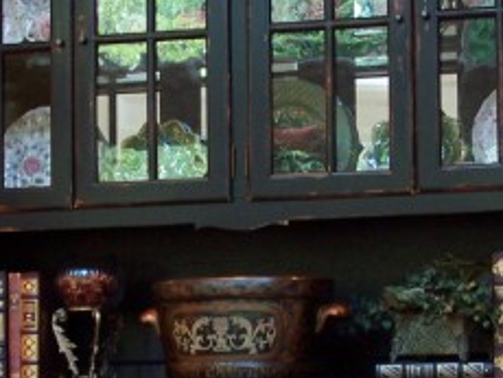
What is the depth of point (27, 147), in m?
3.467
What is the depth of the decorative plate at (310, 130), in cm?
328.7
